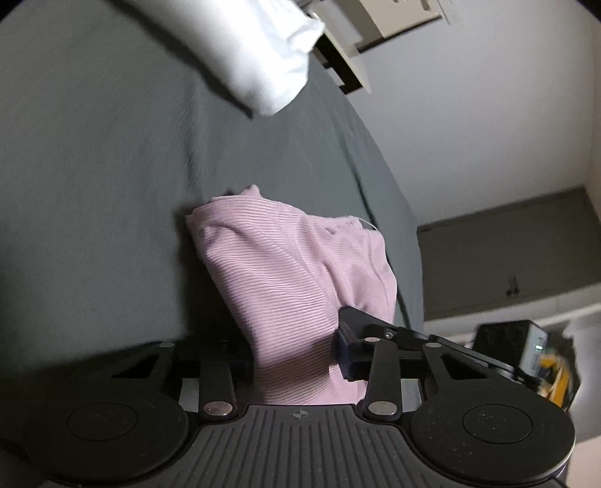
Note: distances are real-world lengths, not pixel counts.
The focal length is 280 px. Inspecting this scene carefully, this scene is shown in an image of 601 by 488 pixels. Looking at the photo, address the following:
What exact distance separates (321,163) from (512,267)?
7.219 feet

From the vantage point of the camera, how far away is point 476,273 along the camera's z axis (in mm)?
1858

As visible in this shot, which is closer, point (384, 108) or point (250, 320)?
point (250, 320)

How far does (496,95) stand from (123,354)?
1.974 meters

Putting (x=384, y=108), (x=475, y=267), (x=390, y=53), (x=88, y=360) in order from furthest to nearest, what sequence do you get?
(x=475, y=267), (x=384, y=108), (x=390, y=53), (x=88, y=360)

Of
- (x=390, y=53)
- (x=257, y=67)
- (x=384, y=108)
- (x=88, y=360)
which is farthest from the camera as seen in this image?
(x=384, y=108)

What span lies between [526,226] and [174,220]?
252.8 centimetres

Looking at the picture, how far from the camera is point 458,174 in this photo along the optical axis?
5.788 feet

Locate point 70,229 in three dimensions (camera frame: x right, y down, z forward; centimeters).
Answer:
(-8.2, -1.0, 7.5)

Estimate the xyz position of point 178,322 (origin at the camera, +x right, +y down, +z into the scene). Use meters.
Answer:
(-0.050, 0.028, 0.108)

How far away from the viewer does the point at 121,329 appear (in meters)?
0.086

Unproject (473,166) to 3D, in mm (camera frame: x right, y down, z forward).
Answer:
(1341, -681, 1660)

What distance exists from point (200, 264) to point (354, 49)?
4.834ft

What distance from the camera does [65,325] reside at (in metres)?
0.067

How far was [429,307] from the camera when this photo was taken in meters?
2.015

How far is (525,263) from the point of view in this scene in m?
1.599

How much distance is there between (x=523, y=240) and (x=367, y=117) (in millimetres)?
1590

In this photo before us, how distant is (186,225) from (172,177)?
0.083 ft

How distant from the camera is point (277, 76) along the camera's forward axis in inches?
6.31

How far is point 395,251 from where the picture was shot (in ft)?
1.351

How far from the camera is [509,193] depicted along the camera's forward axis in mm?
1771

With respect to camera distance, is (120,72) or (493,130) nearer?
(120,72)

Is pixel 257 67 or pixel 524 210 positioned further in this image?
pixel 524 210
